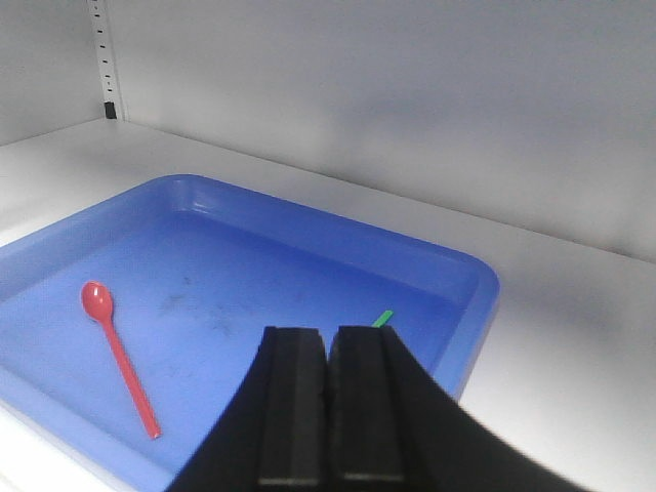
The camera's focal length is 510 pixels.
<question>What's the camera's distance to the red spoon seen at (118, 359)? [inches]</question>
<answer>It's roughly 12 in from the lens.</answer>
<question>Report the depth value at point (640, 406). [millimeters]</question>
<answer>Maybe 306 mm.</answer>
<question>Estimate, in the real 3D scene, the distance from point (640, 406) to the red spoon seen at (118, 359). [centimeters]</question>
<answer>Roughly 32 cm in a straight line.</answer>
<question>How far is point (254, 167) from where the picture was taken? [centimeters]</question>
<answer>That's 60 cm.</answer>
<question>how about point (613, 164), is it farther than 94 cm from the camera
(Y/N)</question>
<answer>N</answer>
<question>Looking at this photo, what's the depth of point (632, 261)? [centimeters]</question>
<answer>It's roughly 45 cm from the lens.</answer>
